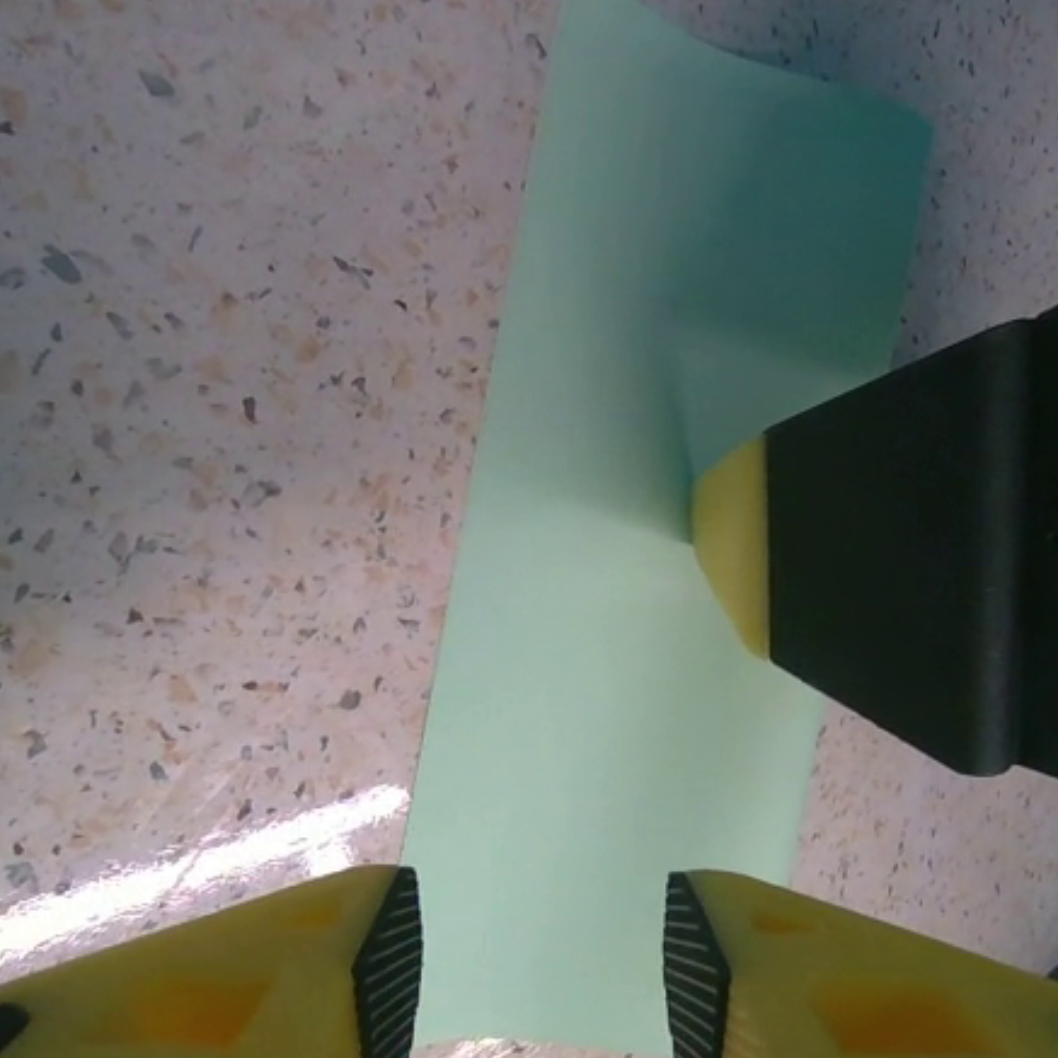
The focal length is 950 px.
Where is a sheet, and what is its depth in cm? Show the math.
Position in the image: (604, 688)
Opposite edges: (565, 1042), (748, 62)
Size in the image = √((748 - 565)² + (1042 - 62)²) = 997 px
Physical size ≈ 20.2 cm
Distance from the camera = focal length · physical size / size in the image = 950 · 20.2 / 997 = 19.2 cm
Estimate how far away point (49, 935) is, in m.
0.13
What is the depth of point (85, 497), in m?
0.12
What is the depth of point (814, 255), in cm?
20.7
